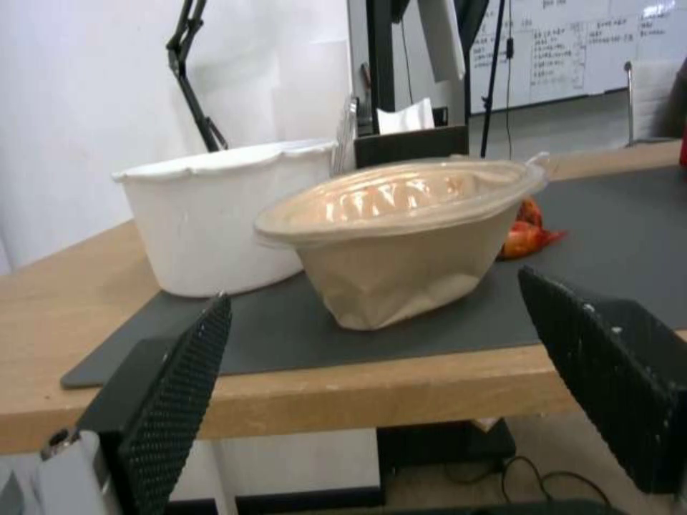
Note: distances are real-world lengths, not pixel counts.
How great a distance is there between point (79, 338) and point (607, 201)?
578 mm

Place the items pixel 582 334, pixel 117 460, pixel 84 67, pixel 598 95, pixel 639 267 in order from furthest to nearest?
pixel 598 95 → pixel 84 67 → pixel 639 267 → pixel 582 334 → pixel 117 460

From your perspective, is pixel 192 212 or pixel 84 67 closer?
pixel 192 212

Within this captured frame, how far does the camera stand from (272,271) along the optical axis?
12.61 inches

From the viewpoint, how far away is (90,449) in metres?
0.062

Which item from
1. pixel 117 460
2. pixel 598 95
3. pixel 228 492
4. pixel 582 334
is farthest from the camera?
pixel 598 95

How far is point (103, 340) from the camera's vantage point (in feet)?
0.908

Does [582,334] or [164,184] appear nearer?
[582,334]

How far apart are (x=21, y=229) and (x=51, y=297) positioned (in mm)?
694

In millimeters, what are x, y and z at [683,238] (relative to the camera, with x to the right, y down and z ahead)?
(303, -15, 307)

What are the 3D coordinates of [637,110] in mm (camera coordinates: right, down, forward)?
(1331, -508, 1555)

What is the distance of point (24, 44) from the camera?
0.773 metres

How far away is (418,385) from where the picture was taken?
18.9 cm

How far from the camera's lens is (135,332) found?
27.8 centimetres

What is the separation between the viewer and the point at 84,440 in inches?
2.46

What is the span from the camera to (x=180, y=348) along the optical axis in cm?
8.8

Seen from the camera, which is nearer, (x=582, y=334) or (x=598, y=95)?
(x=582, y=334)

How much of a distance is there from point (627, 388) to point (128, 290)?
0.408 meters

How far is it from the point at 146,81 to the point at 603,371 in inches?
36.15

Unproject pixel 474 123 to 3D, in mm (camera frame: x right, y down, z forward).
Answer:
(957, -742, 2504)

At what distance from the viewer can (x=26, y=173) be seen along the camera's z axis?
0.836m

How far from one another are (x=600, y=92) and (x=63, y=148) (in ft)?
9.584

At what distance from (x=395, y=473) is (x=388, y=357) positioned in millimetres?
1062
